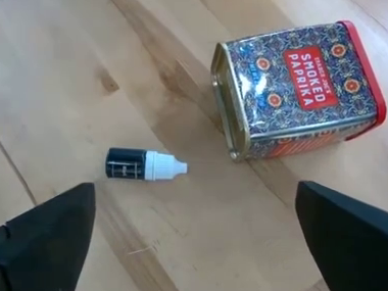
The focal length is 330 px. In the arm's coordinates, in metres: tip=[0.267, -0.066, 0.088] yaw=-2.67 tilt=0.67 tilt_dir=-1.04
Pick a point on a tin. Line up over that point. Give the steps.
Tin: at (303, 90)
Where the gripper would land: (197, 224)
Offset right in the picture: about 0.060 m
Offset up in the picture: about 0.068 m
Picture right, in the arm's axes = (cos(yaw), sin(yaw)) = (cos(-2.67), sin(-2.67)) = (-0.891, -0.454)
Picture up, in the arm's axes = (-sin(yaw), cos(yaw)) = (0.454, -0.891)
Move = offset right * picture right + offset up * picture up = 0.060 * (-0.891, -0.454) + 0.068 * (0.454, -0.891) = (-0.023, -0.088) m
Goal = tip + move = (0.267, -0.066) + (-0.023, -0.088) = (0.244, -0.154) m
Distance to move = sqrt((-0.023)^2 + (-0.088)^2) = 0.091 m
Already lined up (within 0.02 m)? 0.091 >= 0.02, so no
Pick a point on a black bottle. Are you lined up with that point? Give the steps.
Black bottle: at (139, 165)
Where the gripper would land: (197, 224)
Offset right in the picture: about -0.034 m
Offset up in the picture: about 0.033 m
Picture right, in the arm's axes = (cos(yaw), sin(yaw)) = (cos(-2.67), sin(-2.67)) = (-0.891, -0.454)
Picture up, in the arm's axes = (-sin(yaw), cos(yaw)) = (0.454, -0.891)
Move = offset right * picture right + offset up * picture up = -0.034 * (-0.891, -0.454) + 0.033 * (0.454, -0.891) = (0.045, -0.014) m
Goal = tip + move = (0.267, -0.066) + (0.045, -0.014) = (0.312, -0.080) m
Distance to move = sqrt(0.045^2 + (-0.014)^2) = 0.047 m
Lined up (within 0.02 m)? 0.047 >= 0.02, so no
